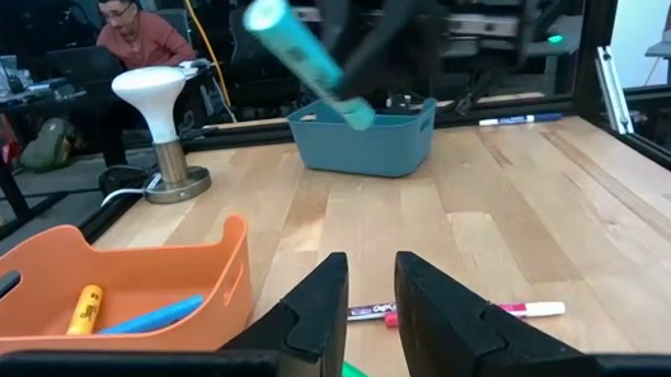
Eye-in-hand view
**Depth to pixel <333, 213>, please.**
The depth is 0.507 m.

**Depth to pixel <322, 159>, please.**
The depth is 0.617 m.

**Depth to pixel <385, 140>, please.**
The depth is 0.552 m.

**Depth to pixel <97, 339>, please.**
The depth is 0.232 m.

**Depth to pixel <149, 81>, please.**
The depth is 0.546 m.

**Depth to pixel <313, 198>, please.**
The depth is 0.551 m.

